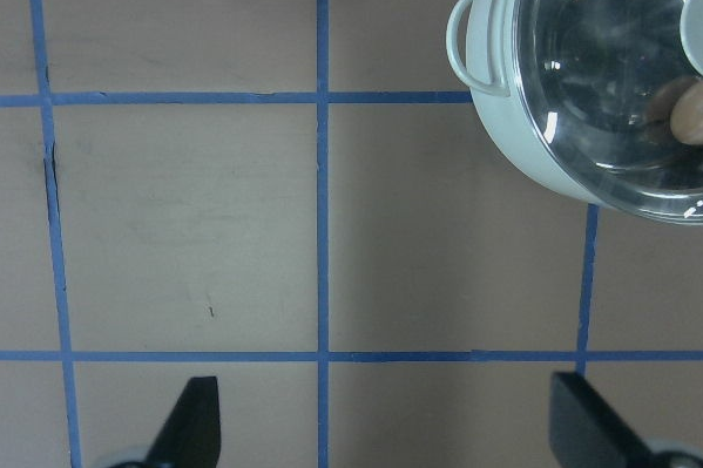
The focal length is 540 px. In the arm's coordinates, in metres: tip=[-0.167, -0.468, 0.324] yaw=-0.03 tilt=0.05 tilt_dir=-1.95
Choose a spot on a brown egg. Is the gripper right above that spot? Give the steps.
Brown egg: at (690, 116)
Spot straight below the gripper: (357, 201)
Gap right in the image ≈ 0.244 m
Gap up in the image ≈ 0.074 m
Image right, in the arm's axes = (cos(yaw), sin(yaw)) = (cos(-0.03), sin(-0.03)) = (1.000, -0.030)
Image up, in the arm's axes = (-sin(yaw), cos(yaw)) = (0.030, 1.000)
Move = gap right × image right + gap up × image up = 0.244 × (1.000, -0.030) + 0.074 × (0.030, 1.000) = (0.246, 0.067) m
New position = tip + move = (-0.167, -0.468) + (0.246, 0.067) = (0.079, -0.401) m
Distance to move = √(0.246² + 0.067²) = 0.255 m
Lined up (within 0.02 m)? 0.255 ≥ 0.02, so no
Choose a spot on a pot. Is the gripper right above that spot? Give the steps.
Pot: at (588, 22)
Spot straight below the gripper: (357, 201)
Gap right in the image ≈ 0.177 m
Gap up in the image ≈ 0.145 m
Image right, in the arm's axes = (cos(yaw), sin(yaw)) = (cos(-0.03), sin(-0.03)) = (1.000, -0.030)
Image up, in the arm's axes = (-sin(yaw), cos(yaw)) = (0.030, 1.000)
Move = gap right × image right + gap up × image up = 0.177 × (1.000, -0.030) + 0.145 × (0.030, 1.000) = (0.181, 0.140) m
New position = tip + move = (-0.167, -0.468) + (0.181, 0.140) = (0.014, -0.328) m
Distance to move = √(0.181² + 0.140²) = 0.229 m
Lined up (within 0.02 m)? 0.229 ≥ 0.02, so no
